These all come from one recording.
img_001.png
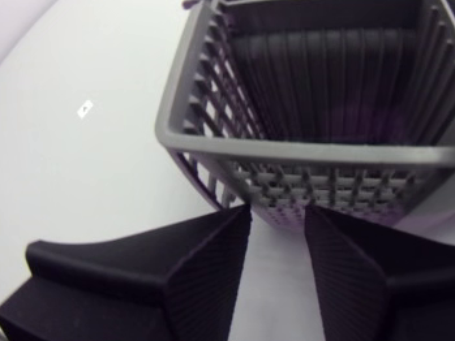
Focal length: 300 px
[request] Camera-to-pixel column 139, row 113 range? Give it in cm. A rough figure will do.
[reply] About 24 cm.
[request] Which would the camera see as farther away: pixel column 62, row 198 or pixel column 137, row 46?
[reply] Pixel column 137, row 46.
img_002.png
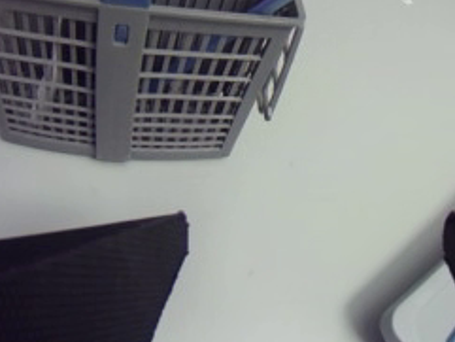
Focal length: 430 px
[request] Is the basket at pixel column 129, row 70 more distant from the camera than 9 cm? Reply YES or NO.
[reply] YES.
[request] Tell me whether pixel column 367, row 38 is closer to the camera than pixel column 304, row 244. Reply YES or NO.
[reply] NO.
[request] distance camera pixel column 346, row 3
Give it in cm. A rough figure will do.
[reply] About 40 cm.
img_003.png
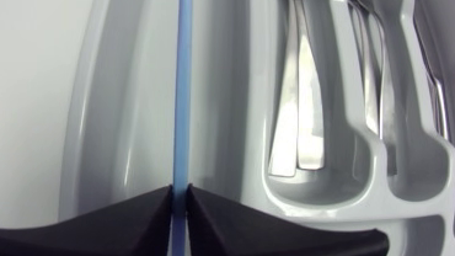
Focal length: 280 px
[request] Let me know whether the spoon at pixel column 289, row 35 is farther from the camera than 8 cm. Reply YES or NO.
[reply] YES.
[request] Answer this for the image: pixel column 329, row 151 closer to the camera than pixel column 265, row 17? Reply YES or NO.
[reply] NO.
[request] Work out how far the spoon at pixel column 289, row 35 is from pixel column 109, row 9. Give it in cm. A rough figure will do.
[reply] About 12 cm.
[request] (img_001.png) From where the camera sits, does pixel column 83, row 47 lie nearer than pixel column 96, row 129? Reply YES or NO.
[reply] NO.
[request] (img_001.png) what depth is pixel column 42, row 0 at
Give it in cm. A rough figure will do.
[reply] About 43 cm.
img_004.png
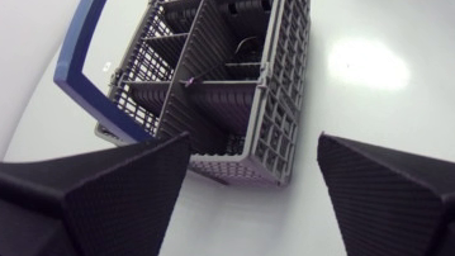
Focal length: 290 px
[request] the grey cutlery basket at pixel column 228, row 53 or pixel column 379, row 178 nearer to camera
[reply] Pixel column 379, row 178.
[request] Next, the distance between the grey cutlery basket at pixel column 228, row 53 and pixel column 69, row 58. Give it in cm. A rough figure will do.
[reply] About 18 cm.
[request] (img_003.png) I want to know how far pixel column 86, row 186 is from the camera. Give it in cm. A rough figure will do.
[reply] About 12 cm.
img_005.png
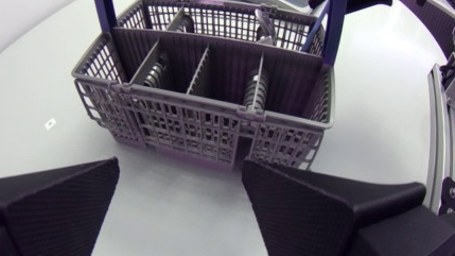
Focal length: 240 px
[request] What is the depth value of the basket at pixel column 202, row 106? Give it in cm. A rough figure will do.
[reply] About 17 cm.
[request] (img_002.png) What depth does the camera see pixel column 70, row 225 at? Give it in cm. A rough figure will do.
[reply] About 22 cm.
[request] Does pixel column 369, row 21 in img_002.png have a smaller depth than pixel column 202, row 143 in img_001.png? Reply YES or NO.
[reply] NO.
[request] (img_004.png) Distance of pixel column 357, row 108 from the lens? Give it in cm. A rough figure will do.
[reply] About 27 cm.
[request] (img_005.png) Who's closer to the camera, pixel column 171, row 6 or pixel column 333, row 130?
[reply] Pixel column 171, row 6.
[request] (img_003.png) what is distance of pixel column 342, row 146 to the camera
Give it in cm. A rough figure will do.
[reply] About 15 cm.
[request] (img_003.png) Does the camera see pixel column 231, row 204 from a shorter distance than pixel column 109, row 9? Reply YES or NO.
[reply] YES.
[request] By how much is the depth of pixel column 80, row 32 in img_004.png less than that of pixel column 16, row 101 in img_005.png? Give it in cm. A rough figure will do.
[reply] 17 cm.
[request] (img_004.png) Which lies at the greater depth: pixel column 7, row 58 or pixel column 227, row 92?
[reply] Pixel column 7, row 58.
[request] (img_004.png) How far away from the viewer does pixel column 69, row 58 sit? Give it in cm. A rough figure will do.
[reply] About 13 cm.
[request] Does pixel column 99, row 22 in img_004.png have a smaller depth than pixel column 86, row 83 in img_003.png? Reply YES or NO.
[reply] NO.
